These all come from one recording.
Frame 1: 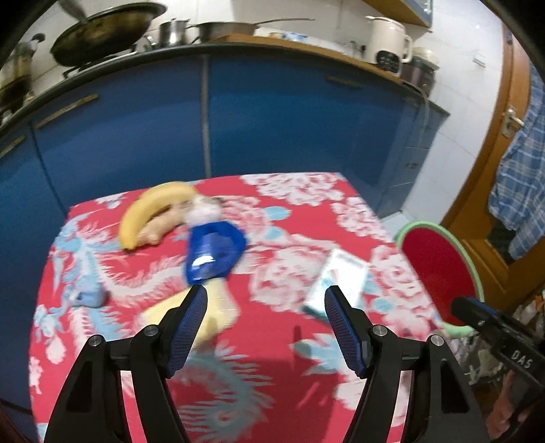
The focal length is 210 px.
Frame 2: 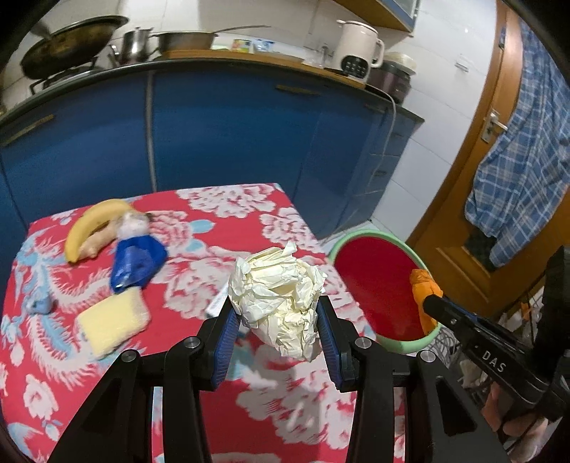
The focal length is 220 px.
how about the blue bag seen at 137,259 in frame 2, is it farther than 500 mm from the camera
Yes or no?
No

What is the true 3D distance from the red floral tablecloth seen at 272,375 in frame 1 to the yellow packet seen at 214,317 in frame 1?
About 76 mm

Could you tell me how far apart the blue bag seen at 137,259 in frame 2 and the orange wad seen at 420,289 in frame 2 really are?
About 305 mm

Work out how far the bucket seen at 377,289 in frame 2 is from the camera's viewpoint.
About 493 mm

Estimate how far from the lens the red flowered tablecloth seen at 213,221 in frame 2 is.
About 337 mm

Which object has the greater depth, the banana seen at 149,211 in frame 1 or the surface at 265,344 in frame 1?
The banana seen at 149,211 in frame 1

